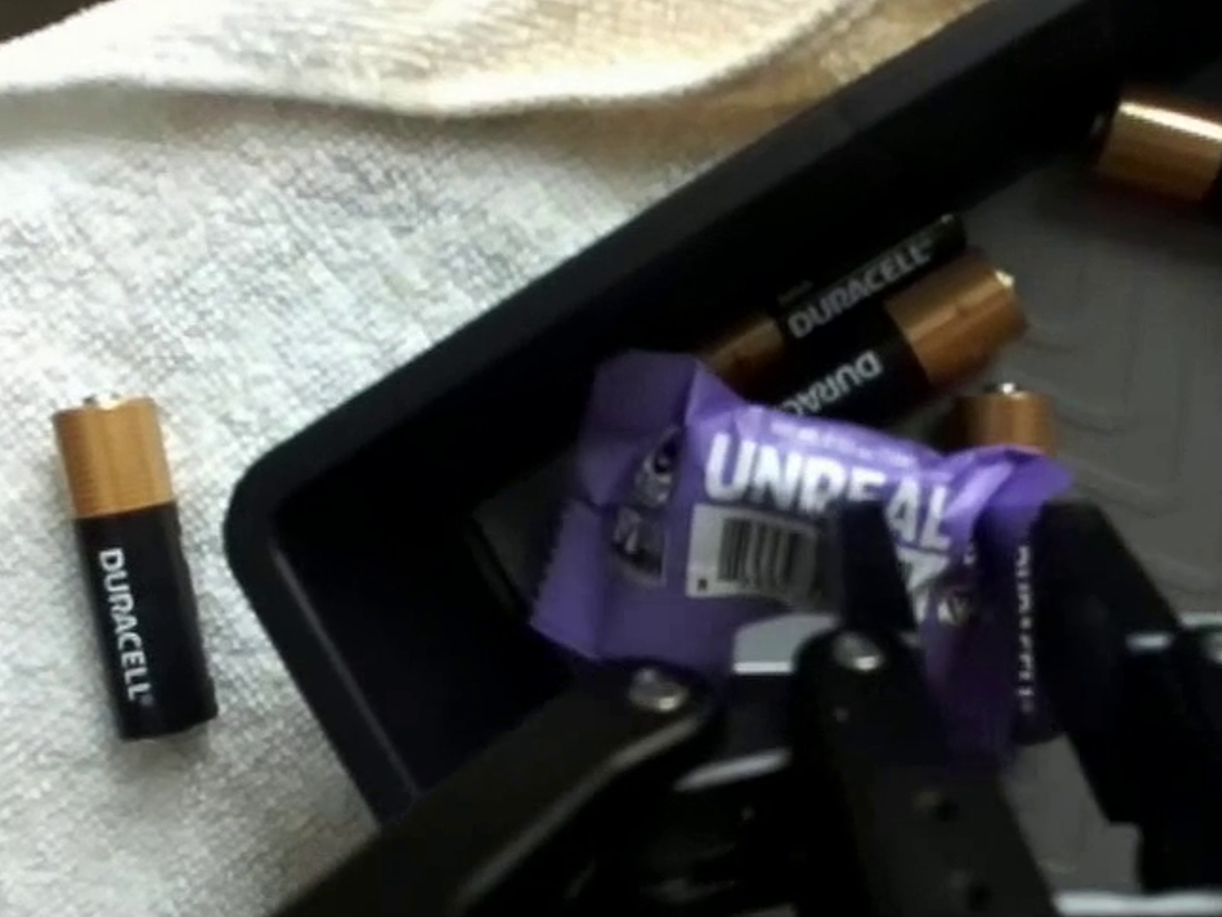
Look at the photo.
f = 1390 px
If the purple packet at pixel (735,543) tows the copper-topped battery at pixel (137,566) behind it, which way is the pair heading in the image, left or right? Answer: Right.
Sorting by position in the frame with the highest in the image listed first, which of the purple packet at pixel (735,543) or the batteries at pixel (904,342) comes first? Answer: The batteries.
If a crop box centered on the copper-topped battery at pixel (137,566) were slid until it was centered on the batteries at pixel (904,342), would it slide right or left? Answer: Right.
